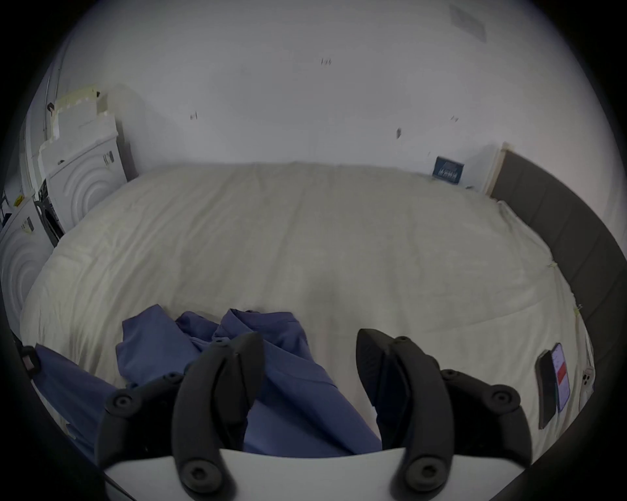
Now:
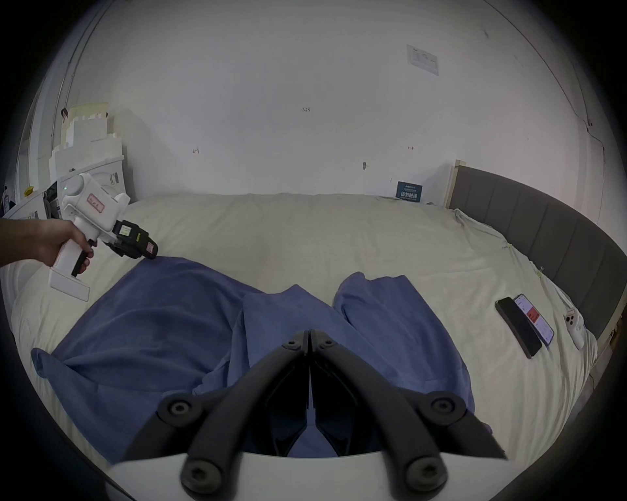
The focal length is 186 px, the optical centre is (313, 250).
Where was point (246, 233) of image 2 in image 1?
[236, 231]
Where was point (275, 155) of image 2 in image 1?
[287, 116]
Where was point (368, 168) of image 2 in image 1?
[401, 137]
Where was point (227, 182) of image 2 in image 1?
[231, 149]
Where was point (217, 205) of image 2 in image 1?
[213, 182]
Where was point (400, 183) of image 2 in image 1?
[439, 159]
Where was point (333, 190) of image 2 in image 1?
[359, 160]
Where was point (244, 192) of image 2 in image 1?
[251, 161]
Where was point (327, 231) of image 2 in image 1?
[351, 231]
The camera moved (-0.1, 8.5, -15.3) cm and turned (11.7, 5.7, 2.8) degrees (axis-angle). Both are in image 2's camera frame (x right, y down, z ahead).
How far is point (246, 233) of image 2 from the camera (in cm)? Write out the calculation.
Match in image 1: (236, 231)
Lens distortion: small
Corrected for the turn = (236, 231) rotated by (-11.7, -5.7, -2.8) degrees = (213, 274)
Disparity in y = 274 - 233 = 41 px
Pixels from centre = 274 - 250 = 24 px
Depth = (focal length * move down - pixels from centre * move ahead) / disparity = (186 * 8.5 - 24 * (-15.3)) / 41 = (1581 - (-367.2)) / 41 = 1948.2 / 41 = 47.5 cm
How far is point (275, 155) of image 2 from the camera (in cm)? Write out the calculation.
Match in image 1: (287, 116)
Lens distortion: too large to triangulate
Estimated depth ≈ 90.1 cm
